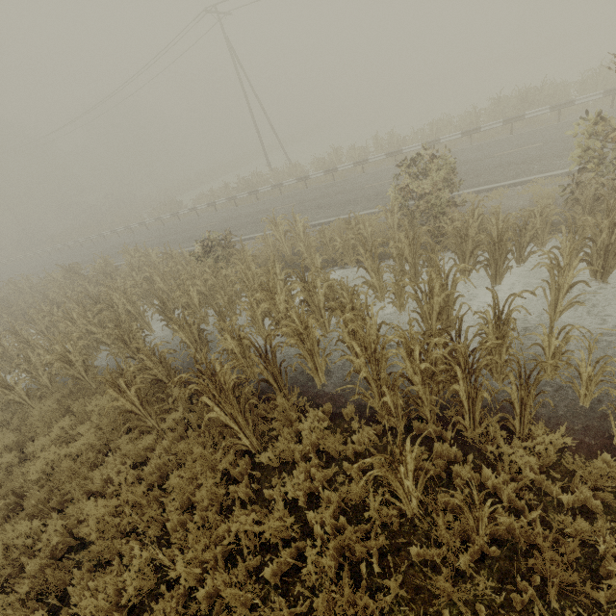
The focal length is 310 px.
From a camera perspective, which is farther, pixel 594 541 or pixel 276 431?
pixel 276 431

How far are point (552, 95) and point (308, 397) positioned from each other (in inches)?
818

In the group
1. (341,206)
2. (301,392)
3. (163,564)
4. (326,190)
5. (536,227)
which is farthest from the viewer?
(326,190)

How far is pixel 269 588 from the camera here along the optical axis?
12.8 ft

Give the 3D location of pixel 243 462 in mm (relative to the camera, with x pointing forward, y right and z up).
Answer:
(5172, -1075, -2594)

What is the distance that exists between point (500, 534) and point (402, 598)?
132 cm

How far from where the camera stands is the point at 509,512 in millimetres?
3764

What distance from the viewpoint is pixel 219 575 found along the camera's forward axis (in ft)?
12.9

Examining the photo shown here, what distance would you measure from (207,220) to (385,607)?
22.2 m

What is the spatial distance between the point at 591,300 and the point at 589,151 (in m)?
3.63

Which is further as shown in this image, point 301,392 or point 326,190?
point 326,190

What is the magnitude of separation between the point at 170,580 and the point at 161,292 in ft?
31.3

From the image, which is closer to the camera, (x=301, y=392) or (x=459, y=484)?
(x=459, y=484)

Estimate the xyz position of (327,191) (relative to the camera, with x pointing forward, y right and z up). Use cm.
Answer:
(1798, 115, 683)

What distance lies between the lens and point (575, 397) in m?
4.70

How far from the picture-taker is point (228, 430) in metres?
5.80

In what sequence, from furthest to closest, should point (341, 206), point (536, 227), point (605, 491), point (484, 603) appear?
point (341, 206)
point (536, 227)
point (605, 491)
point (484, 603)

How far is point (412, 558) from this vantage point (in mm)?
3695

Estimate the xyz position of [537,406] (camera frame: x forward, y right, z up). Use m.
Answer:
(4.12, 3.07, -1.32)
